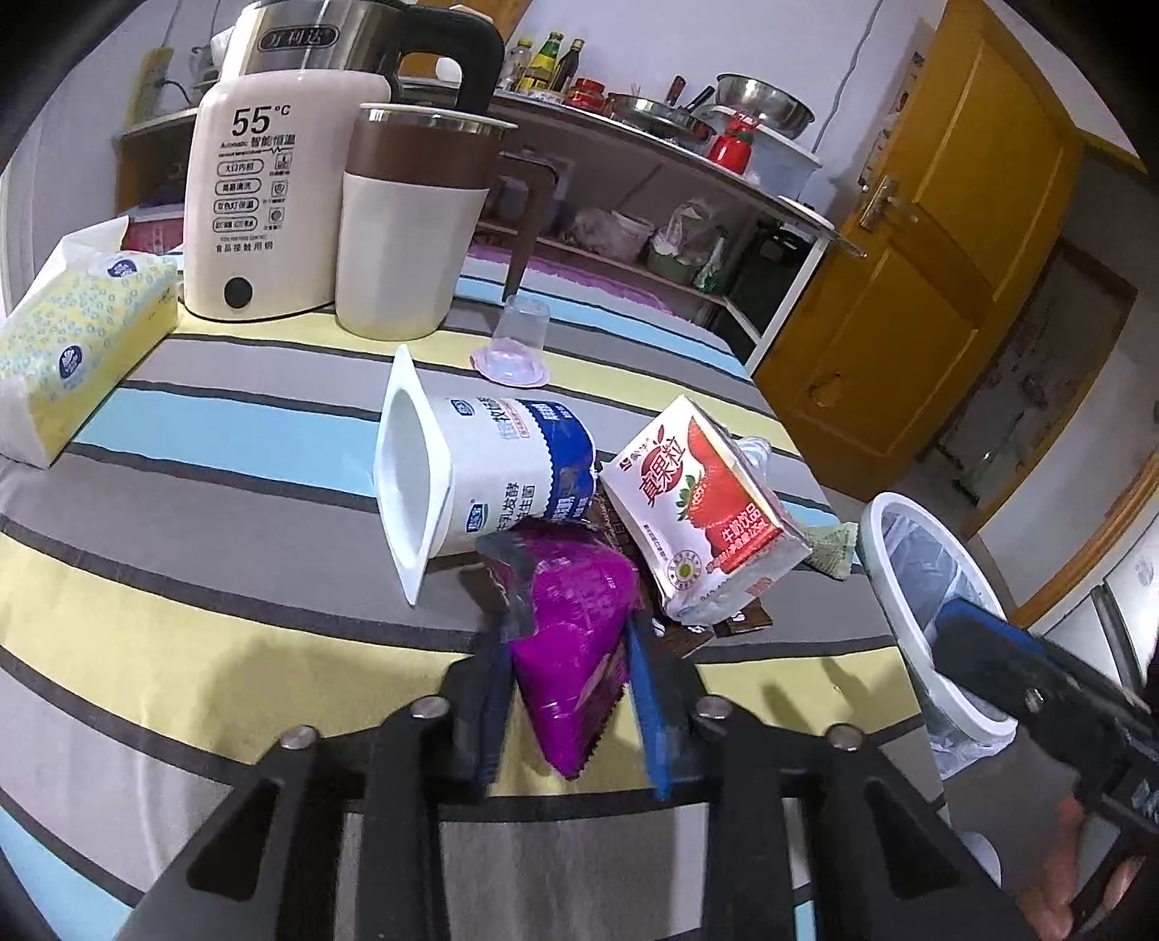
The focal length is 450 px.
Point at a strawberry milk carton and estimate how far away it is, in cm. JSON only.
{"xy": [710, 507], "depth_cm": 14.5}
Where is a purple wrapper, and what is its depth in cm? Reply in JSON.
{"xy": [573, 638], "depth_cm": 10.0}
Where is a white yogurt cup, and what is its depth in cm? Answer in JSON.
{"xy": [479, 478], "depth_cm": 11.8}
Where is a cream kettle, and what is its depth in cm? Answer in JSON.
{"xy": [276, 196], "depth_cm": 15.8}
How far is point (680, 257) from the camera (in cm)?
102.3
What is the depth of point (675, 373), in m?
0.320
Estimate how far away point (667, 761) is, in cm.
6.9
